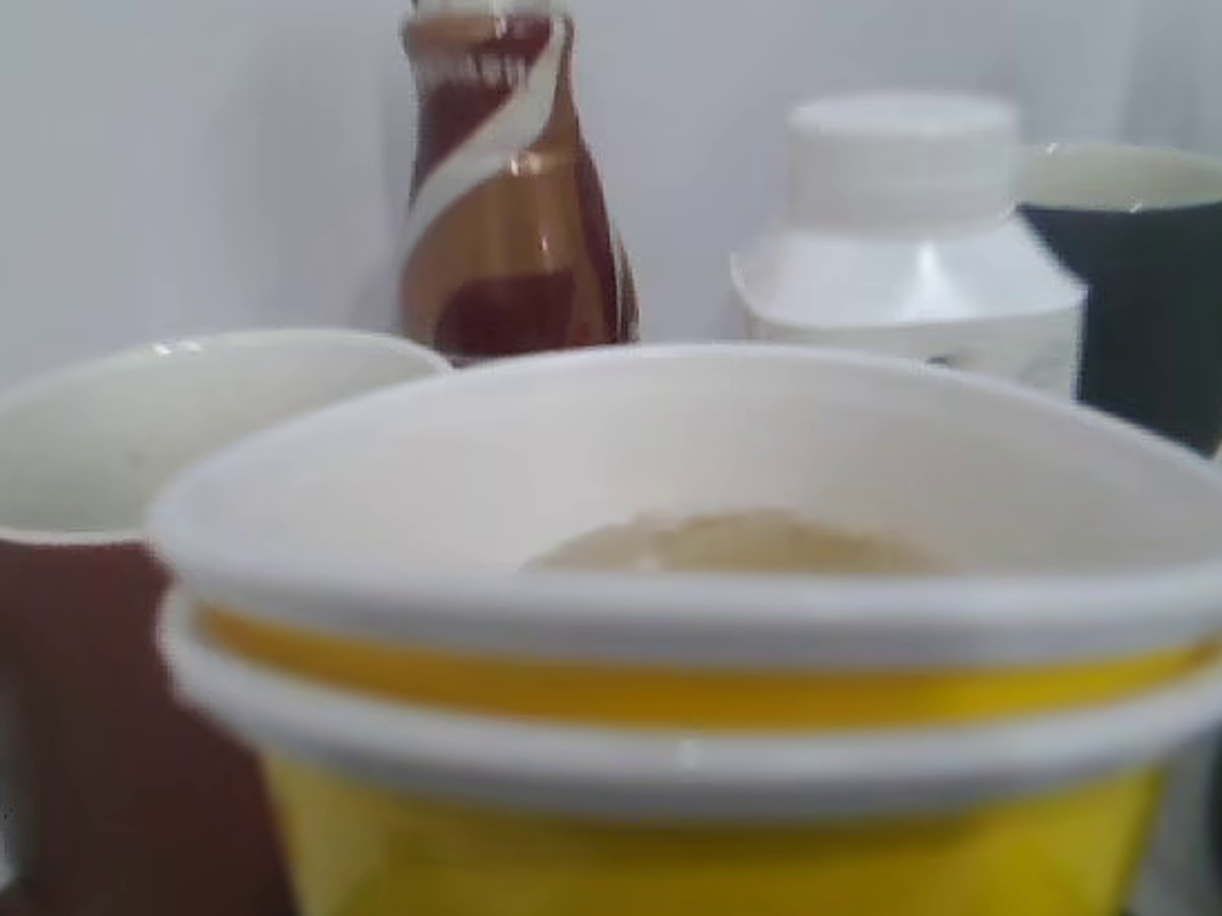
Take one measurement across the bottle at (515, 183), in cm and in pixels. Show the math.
Real span ≈ 4.1 cm
Endpoints: (414, 183), (599, 183)
Span in the image = 599 − 414 = 185 px
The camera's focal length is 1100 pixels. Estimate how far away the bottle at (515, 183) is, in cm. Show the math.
Depth = focal length × real span / span in the image = 1100 × 4.1 / 185 = 24.4 cm
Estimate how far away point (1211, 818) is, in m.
0.191
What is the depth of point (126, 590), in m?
0.136
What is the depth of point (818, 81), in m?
0.353
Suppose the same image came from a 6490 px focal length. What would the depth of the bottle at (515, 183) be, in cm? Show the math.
Depth = focal length × real span / span in the image = 6490 × 4.1 / 185 = 143.8 cm
